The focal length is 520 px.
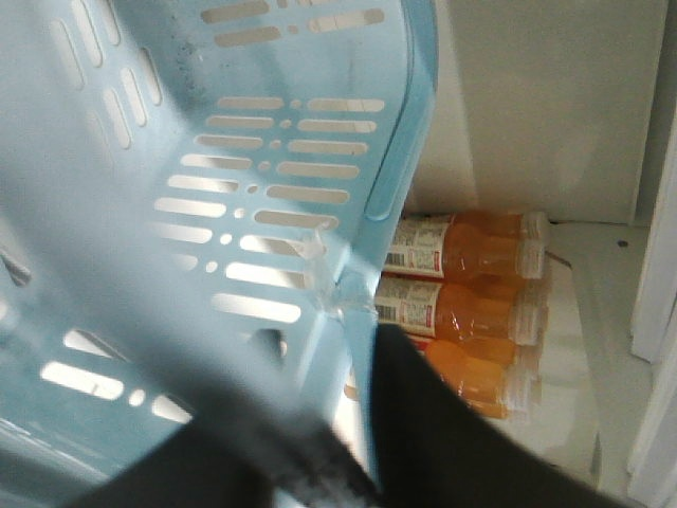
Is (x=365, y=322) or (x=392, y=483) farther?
(x=365, y=322)

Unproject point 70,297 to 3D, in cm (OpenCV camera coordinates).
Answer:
(-13.8, 3.5, 28.6)

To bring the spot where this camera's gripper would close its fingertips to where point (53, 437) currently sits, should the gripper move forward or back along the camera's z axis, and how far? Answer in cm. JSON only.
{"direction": "forward", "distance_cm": 8.1}

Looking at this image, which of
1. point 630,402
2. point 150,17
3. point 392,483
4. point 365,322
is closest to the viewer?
point 392,483

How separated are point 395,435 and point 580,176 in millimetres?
541

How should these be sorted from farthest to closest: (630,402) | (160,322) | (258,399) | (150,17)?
(630,402), (150,17), (160,322), (258,399)

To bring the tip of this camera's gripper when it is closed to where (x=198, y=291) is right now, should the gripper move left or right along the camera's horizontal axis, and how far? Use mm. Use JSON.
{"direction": "left", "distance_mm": 61}

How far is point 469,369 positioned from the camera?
20.46 inches

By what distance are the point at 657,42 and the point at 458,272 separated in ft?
0.874

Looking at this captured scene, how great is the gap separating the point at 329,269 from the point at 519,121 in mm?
358

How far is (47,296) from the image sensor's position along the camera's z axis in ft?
0.926

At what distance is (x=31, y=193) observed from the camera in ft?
0.780

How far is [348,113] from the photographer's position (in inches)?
12.29

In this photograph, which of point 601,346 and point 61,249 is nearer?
point 61,249

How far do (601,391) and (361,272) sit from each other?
0.387m

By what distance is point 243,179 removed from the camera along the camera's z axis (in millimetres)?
298

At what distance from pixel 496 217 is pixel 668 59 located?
0.232 metres

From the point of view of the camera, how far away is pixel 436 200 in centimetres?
62.9

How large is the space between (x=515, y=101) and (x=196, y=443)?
1.591 feet

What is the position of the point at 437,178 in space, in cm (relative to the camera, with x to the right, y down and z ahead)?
(12.9, -6.3, 59.9)

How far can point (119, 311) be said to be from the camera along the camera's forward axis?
280 mm

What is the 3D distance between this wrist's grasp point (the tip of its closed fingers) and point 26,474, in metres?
0.115

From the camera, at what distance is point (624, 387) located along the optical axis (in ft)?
1.624

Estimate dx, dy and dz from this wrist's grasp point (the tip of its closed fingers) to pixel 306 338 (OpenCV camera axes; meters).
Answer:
(-0.008, 0.013, 0.097)

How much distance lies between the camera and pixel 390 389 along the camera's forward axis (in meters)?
0.090

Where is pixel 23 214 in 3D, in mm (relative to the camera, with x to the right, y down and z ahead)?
(-140, -9, 244)

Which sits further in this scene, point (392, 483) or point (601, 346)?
point (601, 346)
